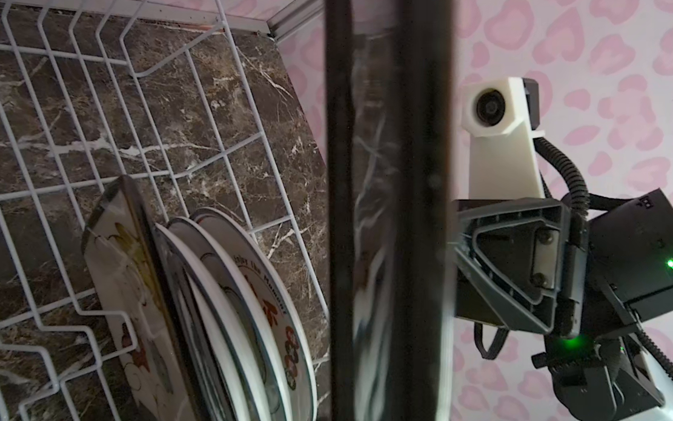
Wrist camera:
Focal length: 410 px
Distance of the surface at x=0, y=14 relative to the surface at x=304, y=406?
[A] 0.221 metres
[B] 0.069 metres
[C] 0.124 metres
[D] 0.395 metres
[D] 0.395 metres
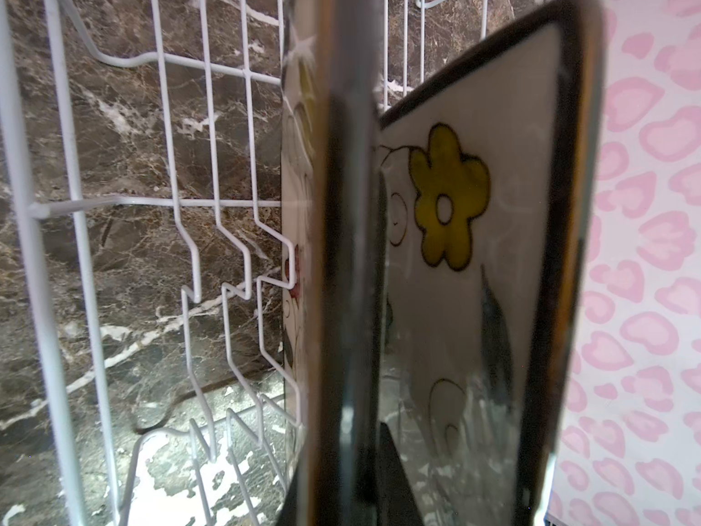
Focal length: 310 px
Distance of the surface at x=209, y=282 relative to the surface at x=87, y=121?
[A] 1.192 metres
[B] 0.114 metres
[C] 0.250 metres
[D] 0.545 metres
[B] 0.114 metres
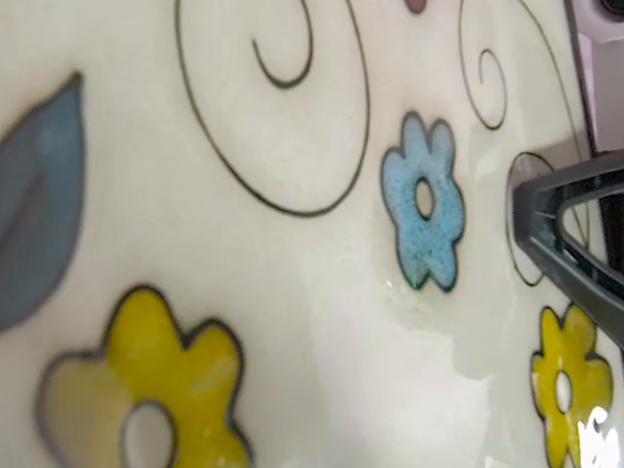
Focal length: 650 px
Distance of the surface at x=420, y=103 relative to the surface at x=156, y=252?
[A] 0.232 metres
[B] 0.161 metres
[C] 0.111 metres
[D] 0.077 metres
[D] 0.077 metres
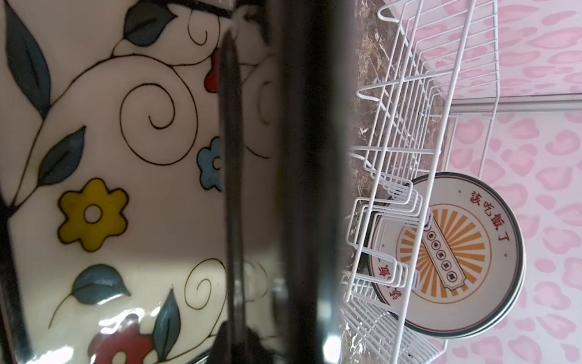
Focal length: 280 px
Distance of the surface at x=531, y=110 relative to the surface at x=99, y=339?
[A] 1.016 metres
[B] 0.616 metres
[A] 1.016 metres
